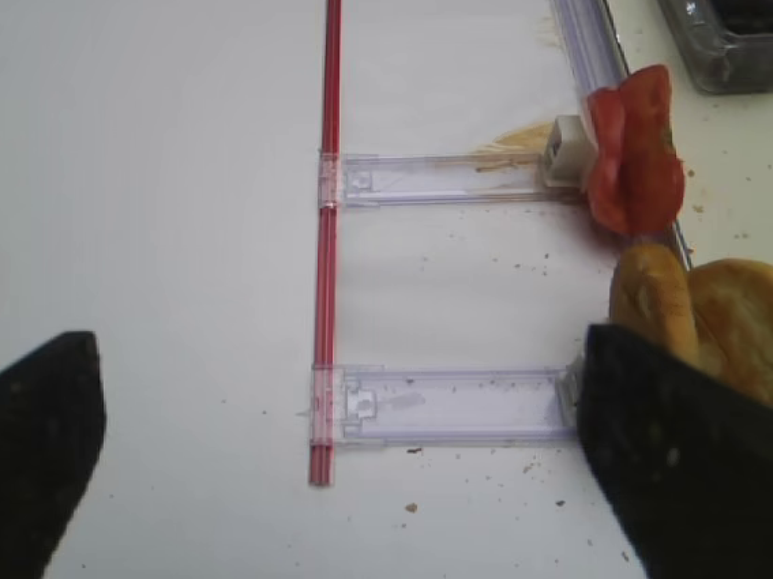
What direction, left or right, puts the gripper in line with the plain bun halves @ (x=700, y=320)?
Right.
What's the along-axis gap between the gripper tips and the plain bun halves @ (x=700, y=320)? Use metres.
About 0.121 m.
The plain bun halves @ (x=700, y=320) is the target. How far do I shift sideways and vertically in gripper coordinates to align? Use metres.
Right 0.138 m and down 0.059 m.
